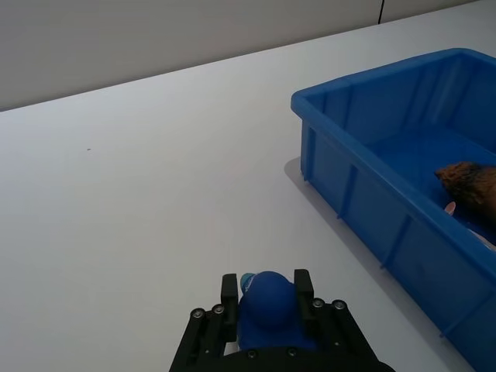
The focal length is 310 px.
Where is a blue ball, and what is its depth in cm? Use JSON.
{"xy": [269, 296], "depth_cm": 14.9}
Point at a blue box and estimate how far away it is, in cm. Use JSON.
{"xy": [384, 125], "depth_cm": 26.7}
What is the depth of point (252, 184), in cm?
25.0
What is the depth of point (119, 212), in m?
0.23
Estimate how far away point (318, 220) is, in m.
0.23
